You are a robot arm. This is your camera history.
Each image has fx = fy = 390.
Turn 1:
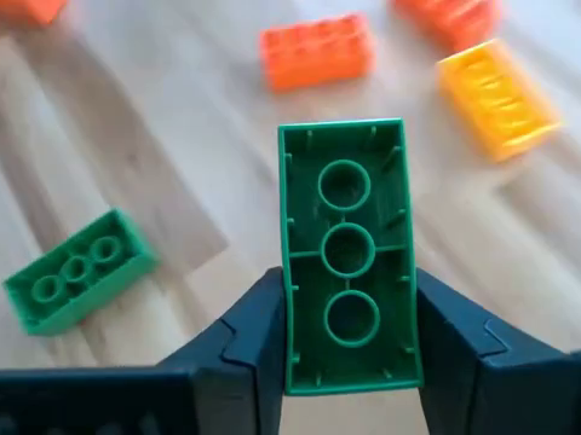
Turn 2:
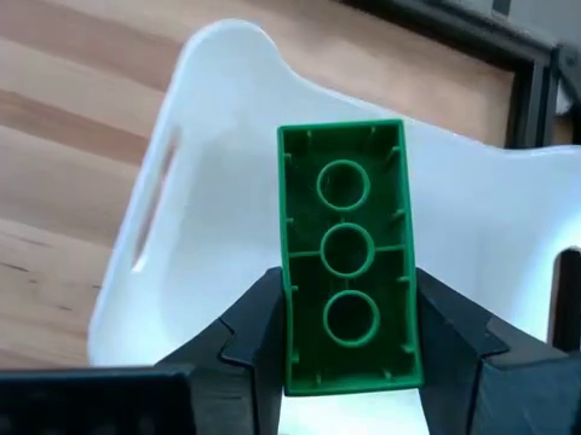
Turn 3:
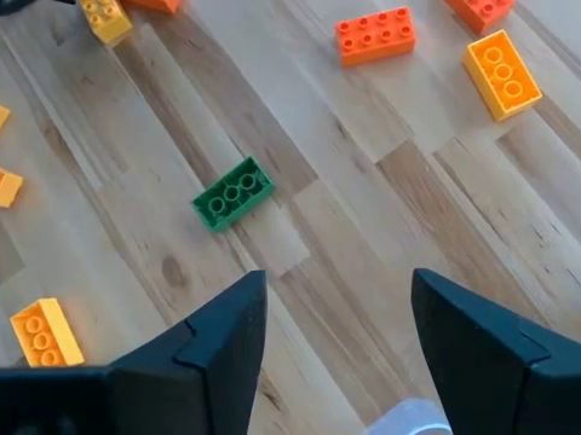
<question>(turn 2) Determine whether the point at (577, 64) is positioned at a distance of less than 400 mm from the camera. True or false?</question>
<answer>true</answer>
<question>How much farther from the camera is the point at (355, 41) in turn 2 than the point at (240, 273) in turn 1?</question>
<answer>39 mm</answer>
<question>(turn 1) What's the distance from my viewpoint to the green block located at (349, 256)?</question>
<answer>about 97 mm</answer>
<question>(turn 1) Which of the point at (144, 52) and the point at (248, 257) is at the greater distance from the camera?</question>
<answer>the point at (144, 52)</answer>
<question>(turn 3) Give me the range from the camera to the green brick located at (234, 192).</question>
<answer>about 334 mm</answer>
